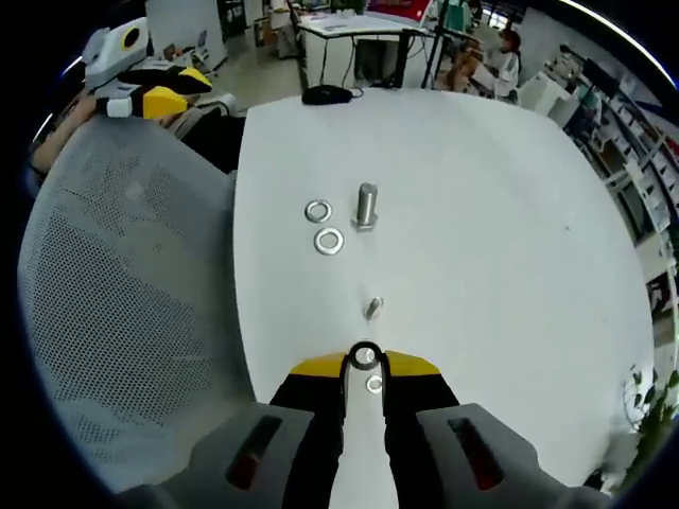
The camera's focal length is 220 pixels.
Straight-line distance, the small threaded stud @ (373, 308) to the larger stud @ (366, 205): 11 cm.
Of the larger stud @ (366, 205) and the small threaded stud @ (373, 308), nearest the camera position is the small threaded stud.
In the depth comparison of the white round table @ (499, 212) and the small washer @ (375, 384), the closer one is the small washer.
Pixel (451, 297) has a depth from the camera of 25 cm.
The vector from the white round table @ (499, 212) to pixel (202, 333) has a length of 46 cm.
From the camera's viewpoint, the farther of pixel (255, 215) and pixel (338, 155) is pixel (338, 155).
In the real scene, the small washer @ (375, 384) and pixel (338, 155) are separated by 33 cm, point to point.
Of pixel (420, 252) and pixel (162, 263), the more distant from the viewpoint is pixel (420, 252).
